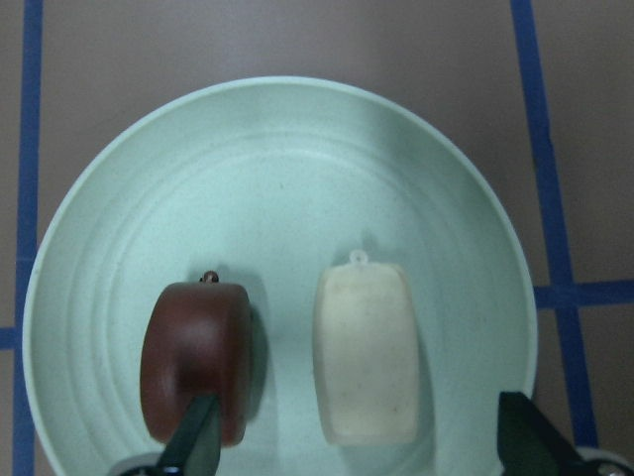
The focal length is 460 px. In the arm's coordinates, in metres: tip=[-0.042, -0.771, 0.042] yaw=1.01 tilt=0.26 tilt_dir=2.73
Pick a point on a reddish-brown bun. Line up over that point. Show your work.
Reddish-brown bun: at (199, 358)
Where the gripper would land: (355, 404)
Offset right in the picture ≈ -0.055 m
Offset up in the picture ≈ 0.016 m
Picture right, in the arm's axes = (cos(yaw), sin(yaw)) = (cos(1.01), sin(1.01)) = (0.532, 0.847)
Picture up, in the arm's axes = (-sin(yaw), cos(yaw)) = (-0.847, 0.532)
Move = offset right × picture right + offset up × picture up = -0.055 × (0.532, 0.847) + 0.016 × (-0.847, 0.532) = (-0.043, -0.038) m
Target = tip + move = (-0.042, -0.771) + (-0.043, -0.038) = (-0.085, -0.809) m
Distance to move = √((-0.043)² + (-0.038)²) = 0.057 m
Already lined up (within 0.02 m)? 0.057 ≥ 0.02, so no
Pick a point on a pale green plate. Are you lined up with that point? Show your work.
Pale green plate: at (278, 169)
Where the gripper would land: (355, 404)
Offset right in the picture ≈ -0.031 m
Offset up in the picture ≈ 0.096 m
Picture right, in the arm's axes = (cos(yaw), sin(yaw)) = (cos(1.01), sin(1.01)) = (0.532, 0.847)
Picture up, in the arm's axes = (-sin(yaw), cos(yaw)) = (-0.847, 0.532)
Move = offset right × picture right + offset up × picture up = -0.031 × (0.532, 0.847) + 0.096 × (-0.847, 0.532) = (-0.098, 0.025) m
Target = tip + move = (-0.042, -0.771) + (-0.098, 0.025) = (-0.140, -0.746) m
Distance to move = √((-0.098)² + 0.025²) = 0.101 m
Lined up (within 0.02 m)? 0.101 ≥ 0.02, so no
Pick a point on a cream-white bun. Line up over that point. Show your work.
Cream-white bun: at (367, 351)
Where the gripper would land: (355, 404)
Offset right in the picture ≈ 0.005 m
Offset up in the picture ≈ 0.018 m
Picture right, in the arm's axes = (cos(yaw), sin(yaw)) = (cos(1.01), sin(1.01)) = (0.532, 0.847)
Picture up, in the arm's axes = (-sin(yaw), cos(yaw)) = (-0.847, 0.532)
Move = offset right × picture right + offset up × picture up = 0.005 × (0.532, 0.847) + 0.018 × (-0.847, 0.532) = (-0.013, 0.014) m
Target = tip + move = (-0.042, -0.771) + (-0.013, 0.014) = (-0.055, -0.757) m
Distance to move = √((-0.013)² + 0.014²) = 0.019 m
Already lined up (within 0.02 m)? 0.019 < 0.02, so yes
